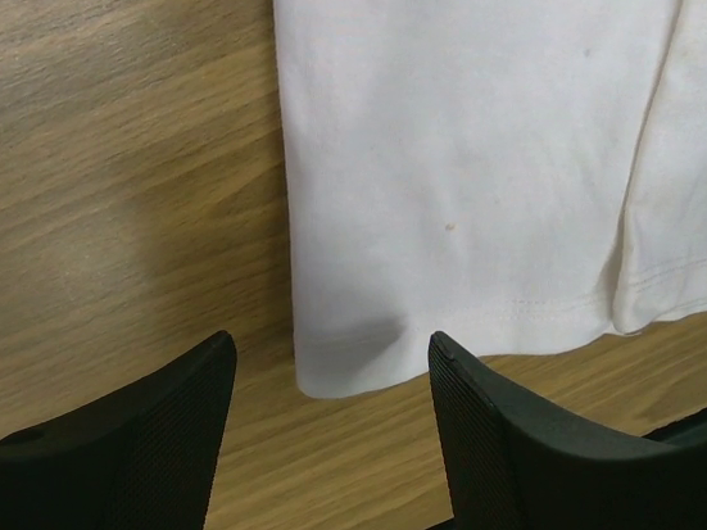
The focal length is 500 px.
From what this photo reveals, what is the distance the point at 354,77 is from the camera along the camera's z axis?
138 millimetres

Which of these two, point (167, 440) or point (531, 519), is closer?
point (531, 519)

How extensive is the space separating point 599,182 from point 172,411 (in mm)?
149

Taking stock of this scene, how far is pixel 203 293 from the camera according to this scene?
0.154 m

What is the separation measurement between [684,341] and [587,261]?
0.264 feet

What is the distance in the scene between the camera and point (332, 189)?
149 millimetres

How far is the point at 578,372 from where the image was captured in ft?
0.691

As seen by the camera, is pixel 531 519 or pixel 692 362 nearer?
pixel 531 519

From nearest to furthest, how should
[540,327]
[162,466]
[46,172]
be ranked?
[162,466], [46,172], [540,327]

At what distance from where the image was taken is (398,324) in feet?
0.572

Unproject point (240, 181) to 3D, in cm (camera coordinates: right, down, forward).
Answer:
(-3.2, -2.4, 14.2)

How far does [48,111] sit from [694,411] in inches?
11.45

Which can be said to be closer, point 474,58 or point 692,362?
point 474,58

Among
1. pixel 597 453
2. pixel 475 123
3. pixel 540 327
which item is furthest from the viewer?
pixel 540 327

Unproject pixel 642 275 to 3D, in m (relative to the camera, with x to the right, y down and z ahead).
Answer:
(0.102, 0.004, 0.177)

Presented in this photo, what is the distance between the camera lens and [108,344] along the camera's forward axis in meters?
0.154

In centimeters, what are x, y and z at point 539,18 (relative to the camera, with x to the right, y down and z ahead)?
(5.2, -6.9, 14.2)

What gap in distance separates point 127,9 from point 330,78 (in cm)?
5.1

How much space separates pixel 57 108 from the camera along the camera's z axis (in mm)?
124

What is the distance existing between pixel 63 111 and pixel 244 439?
0.123m

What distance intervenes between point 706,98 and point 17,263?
0.705ft

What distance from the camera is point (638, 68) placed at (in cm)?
15.6

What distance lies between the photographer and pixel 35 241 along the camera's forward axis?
0.446 feet
